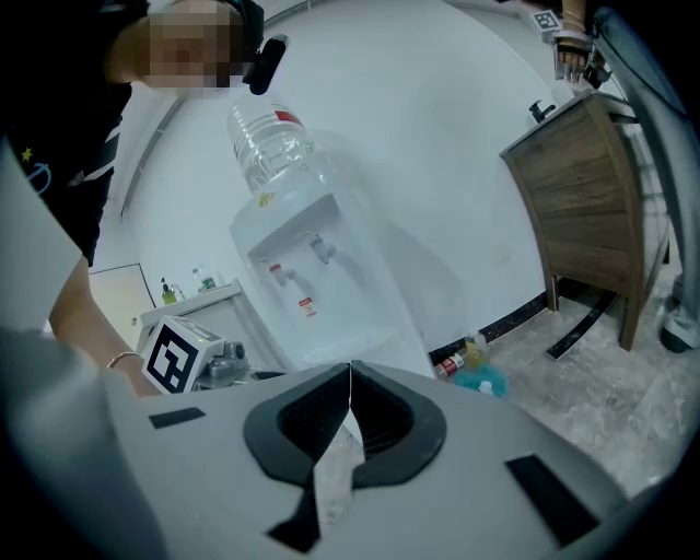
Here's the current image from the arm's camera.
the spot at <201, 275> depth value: 73.7 cm
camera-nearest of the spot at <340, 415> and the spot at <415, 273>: the spot at <340, 415>
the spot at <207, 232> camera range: 76.4 cm
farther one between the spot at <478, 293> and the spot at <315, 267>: the spot at <478, 293>
